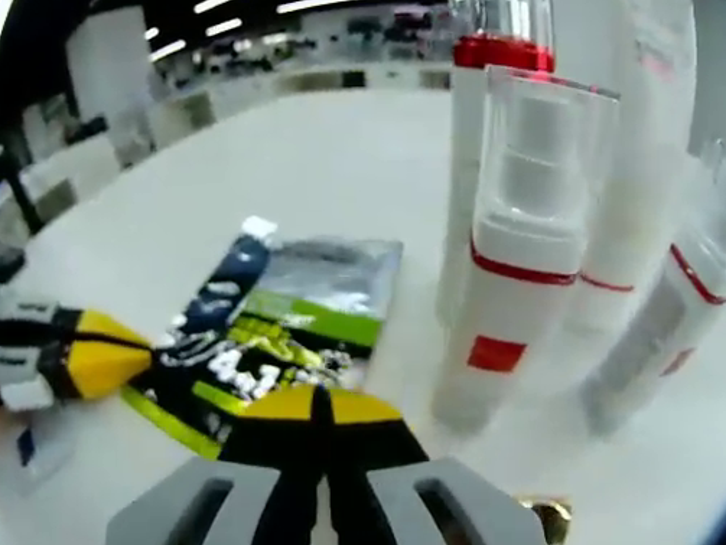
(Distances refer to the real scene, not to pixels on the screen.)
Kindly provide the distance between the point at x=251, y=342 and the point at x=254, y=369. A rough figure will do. About 16 mm, straight-line.
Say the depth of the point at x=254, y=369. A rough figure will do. I'd say 133 mm.
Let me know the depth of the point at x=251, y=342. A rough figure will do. I'd estimate 144 mm.
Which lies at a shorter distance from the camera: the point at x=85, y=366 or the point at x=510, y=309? The point at x=510, y=309 is in front.
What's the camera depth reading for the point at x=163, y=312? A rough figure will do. 166 mm.
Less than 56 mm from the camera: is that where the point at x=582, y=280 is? No
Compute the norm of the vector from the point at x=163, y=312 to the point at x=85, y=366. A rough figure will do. 71 mm
